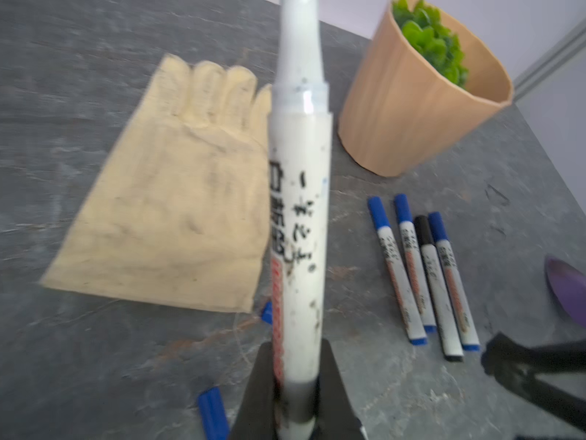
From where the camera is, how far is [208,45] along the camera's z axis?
0.297 m

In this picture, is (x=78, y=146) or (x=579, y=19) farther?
(x=579, y=19)

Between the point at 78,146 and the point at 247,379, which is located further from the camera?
the point at 78,146

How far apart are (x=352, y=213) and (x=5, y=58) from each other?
33.9 centimetres

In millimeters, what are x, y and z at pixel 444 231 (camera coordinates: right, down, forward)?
(172, 12, 285)

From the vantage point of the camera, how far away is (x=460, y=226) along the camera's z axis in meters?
0.318

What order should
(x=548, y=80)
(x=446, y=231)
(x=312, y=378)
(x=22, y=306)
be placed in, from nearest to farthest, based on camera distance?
(x=312, y=378) → (x=22, y=306) → (x=446, y=231) → (x=548, y=80)

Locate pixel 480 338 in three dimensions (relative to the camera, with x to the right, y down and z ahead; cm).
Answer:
(19.0, 11.2, 25.5)

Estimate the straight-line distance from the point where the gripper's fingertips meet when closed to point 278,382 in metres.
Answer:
0.031

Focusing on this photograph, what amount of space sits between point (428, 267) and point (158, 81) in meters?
0.321

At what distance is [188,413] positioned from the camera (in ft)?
0.503

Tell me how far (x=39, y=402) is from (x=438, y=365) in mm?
286

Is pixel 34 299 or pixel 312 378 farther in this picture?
pixel 34 299

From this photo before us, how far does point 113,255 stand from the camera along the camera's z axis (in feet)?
0.553

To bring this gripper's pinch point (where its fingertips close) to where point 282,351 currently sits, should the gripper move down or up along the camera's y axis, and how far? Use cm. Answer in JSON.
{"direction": "up", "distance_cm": 2.0}

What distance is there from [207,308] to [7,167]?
0.565 feet

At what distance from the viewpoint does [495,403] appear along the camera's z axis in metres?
0.230

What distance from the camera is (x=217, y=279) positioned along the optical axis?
0.183 meters

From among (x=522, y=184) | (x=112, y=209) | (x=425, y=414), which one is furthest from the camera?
(x=522, y=184)

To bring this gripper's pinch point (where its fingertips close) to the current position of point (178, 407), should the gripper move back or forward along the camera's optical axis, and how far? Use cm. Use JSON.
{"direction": "forward", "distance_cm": 5.8}

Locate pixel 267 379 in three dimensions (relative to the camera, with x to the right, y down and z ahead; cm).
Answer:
(-0.7, 3.9, 6.6)

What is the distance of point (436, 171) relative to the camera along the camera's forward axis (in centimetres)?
35.0

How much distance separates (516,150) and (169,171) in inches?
23.12

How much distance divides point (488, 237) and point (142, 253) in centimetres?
39.3

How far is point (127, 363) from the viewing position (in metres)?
0.153

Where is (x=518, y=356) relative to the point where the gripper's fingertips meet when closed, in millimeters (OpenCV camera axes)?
(103, 8, 19)

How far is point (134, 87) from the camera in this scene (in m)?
0.237
